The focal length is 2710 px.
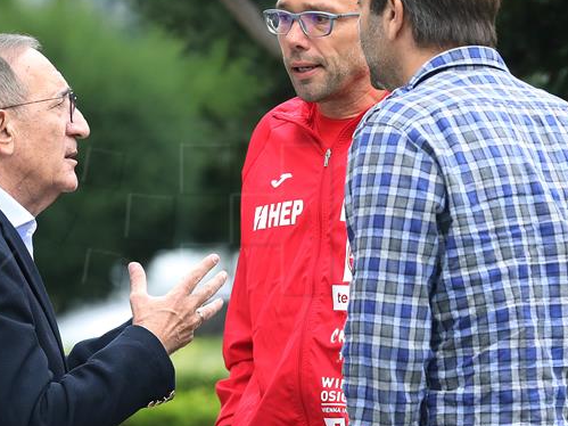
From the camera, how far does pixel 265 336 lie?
6.50m

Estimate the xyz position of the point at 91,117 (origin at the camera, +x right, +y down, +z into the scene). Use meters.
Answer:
(-1.49, -0.74, 21.01)

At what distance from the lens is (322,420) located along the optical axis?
6.23 m

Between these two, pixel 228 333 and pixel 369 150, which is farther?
pixel 228 333

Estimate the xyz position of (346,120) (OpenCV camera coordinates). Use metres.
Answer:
(0.15, -0.23, 6.68)

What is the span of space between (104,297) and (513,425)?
20942mm

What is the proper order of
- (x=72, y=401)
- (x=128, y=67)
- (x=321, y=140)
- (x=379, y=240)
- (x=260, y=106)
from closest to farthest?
(x=379, y=240), (x=72, y=401), (x=321, y=140), (x=260, y=106), (x=128, y=67)

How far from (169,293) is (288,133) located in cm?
94

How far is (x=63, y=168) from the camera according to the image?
6.18 meters

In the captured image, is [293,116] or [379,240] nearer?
[379,240]

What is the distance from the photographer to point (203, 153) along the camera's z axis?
14992mm

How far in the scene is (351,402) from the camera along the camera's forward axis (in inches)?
182

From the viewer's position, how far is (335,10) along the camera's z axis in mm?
6713

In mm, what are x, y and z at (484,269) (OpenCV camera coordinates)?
(334, 94, 4516)

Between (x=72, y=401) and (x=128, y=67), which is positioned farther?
(x=128, y=67)

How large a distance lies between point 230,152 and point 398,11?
8.49 meters

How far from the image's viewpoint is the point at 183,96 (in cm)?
2688

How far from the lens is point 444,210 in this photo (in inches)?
180

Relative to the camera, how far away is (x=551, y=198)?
465 centimetres

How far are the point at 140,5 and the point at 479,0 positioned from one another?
1096 centimetres

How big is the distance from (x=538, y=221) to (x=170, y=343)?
1.48 m

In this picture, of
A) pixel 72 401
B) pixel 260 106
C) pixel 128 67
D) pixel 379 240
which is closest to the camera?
pixel 379 240

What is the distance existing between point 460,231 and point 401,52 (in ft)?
1.83
